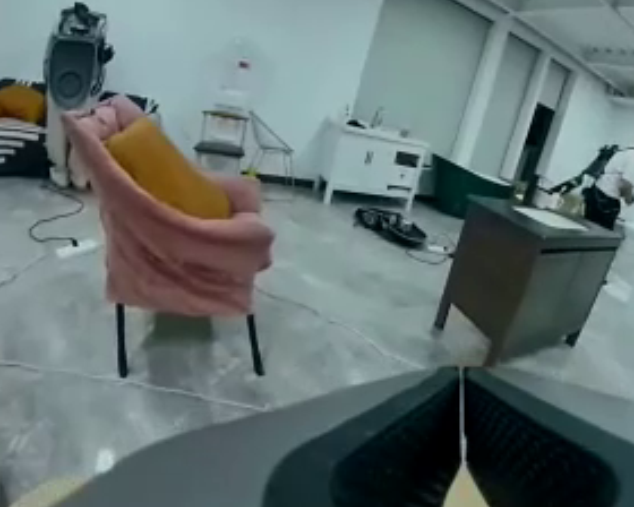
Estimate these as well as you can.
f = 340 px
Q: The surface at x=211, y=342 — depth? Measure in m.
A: approximately 1.53 m
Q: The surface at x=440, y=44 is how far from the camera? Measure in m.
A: approximately 3.49 m
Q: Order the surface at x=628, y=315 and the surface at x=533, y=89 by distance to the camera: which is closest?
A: the surface at x=628, y=315
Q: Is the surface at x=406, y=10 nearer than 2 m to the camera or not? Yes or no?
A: no
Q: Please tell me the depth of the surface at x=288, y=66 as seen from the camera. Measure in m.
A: approximately 3.28 m
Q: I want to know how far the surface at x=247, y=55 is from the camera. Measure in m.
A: approximately 3.09 m
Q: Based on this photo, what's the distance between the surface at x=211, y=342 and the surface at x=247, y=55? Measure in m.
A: approximately 2.70 m
